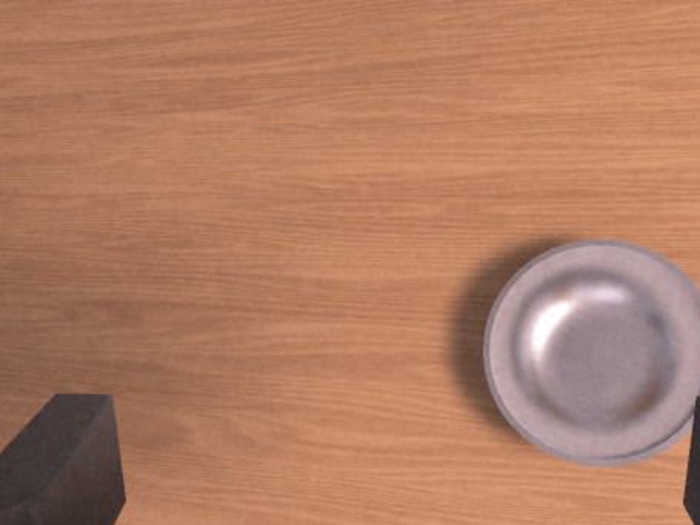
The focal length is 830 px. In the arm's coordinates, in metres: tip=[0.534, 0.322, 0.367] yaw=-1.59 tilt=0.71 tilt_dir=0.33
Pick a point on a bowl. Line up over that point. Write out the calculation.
Bowl: pixel (600, 353)
Going straight down, the gripper lands at: (571, 504)
Gap right in the image ≈ 0.018 m
Gap up in the image ≈ 0.066 m
Image right, in the arm's axes = (cos(yaw), sin(yaw)) = (cos(-1.59), sin(-1.59)) = (-0.019, -1.000)
Image up, in the arm's axes = (-sin(yaw), cos(yaw)) = (1.000, -0.019)
Move = gap right × image right + gap up × image up = 0.018 × (-0.019, -1.000) + 0.066 × (1.000, -0.019) = (0.066, -0.019) m
New position = tip + move = (0.534, 0.322) + (0.066, -0.019) = (0.600, 0.303) m
Distance to move = √(0.066² + (-0.019)²) = 0.069 m
Lined up before the move (within 0.02 m)? 0.069 ≥ 0.02, so no
